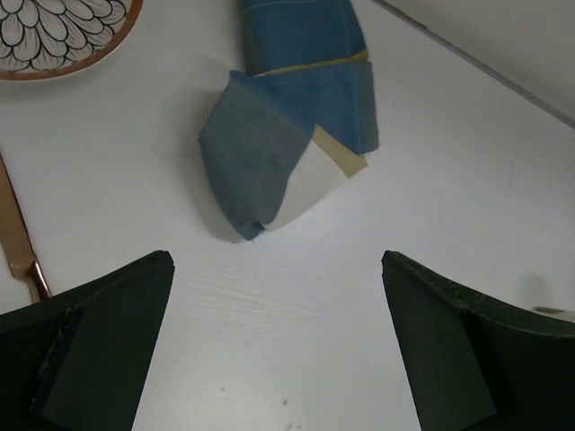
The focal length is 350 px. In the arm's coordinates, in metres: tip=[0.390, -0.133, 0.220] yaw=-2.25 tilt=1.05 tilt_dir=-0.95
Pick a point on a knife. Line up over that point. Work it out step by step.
Knife: at (14, 238)
Where the gripper would land: (194, 258)
Gap right in the image: about -0.141 m
Gap up in the image: about 0.017 m
Image right, in the arm's axes = (cos(yaw), sin(yaw)) = (cos(-2.25), sin(-2.25)) = (-0.628, -0.778)
Image up, in the arm's axes = (-sin(yaw), cos(yaw)) = (0.778, -0.628)
Move = gap right * image right + gap up * image up = -0.141 * (-0.628, -0.778) + 0.017 * (0.778, -0.628) = (0.102, 0.099) m
Target = tip + move = (0.390, -0.133) + (0.102, 0.099) = (0.492, -0.034) m
Distance to move = sqrt(0.102^2 + 0.099^2) = 0.142 m
Lined up before moving (within 0.02 m)? 0.142 >= 0.02, so no
